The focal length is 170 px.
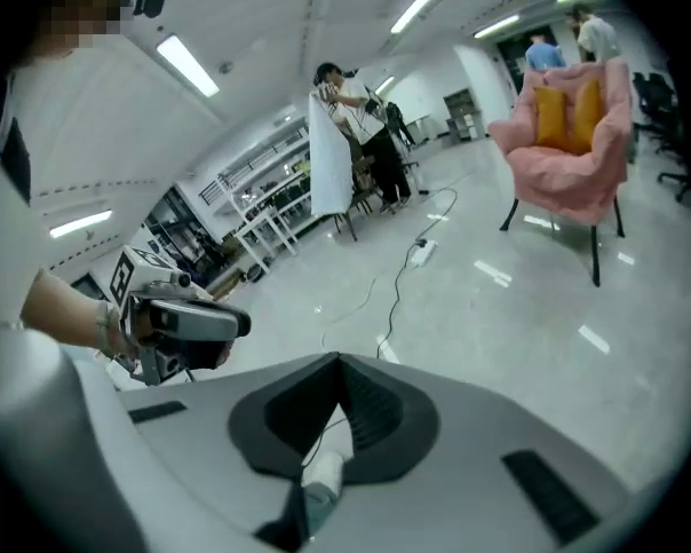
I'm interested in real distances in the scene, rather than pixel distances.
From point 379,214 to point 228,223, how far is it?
499.8cm

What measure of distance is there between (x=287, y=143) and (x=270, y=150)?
0.352m

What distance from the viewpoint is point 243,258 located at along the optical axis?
138.30 inches

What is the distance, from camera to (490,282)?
65.6cm

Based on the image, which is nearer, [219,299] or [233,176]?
[233,176]

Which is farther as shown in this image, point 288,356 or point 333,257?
point 333,257

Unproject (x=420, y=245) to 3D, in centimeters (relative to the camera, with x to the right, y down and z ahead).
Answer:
(48.8, -19.9, 106.6)

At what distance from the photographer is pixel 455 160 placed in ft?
7.487

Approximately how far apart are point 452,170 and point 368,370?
2889 millimetres

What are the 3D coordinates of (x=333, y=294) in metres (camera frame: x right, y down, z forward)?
(-0.086, 0.132, 1.229)

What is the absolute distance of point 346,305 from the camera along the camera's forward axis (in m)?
1.068

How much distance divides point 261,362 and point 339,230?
176.5cm

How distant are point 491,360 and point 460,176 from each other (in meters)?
2.101

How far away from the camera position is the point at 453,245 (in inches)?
37.50

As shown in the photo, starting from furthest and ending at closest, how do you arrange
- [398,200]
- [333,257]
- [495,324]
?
[398,200] → [333,257] → [495,324]

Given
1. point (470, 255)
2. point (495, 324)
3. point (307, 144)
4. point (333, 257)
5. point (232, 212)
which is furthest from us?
point (232, 212)

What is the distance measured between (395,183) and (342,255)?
109.5cm

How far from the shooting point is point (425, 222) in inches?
52.07

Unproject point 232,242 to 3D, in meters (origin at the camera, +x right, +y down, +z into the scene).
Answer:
(-3.586, -1.082, 4.859)

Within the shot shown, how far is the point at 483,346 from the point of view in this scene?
0.504m

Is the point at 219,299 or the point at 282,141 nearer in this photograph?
the point at 282,141

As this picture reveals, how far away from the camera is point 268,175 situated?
2762mm

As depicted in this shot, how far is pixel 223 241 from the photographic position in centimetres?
481.8
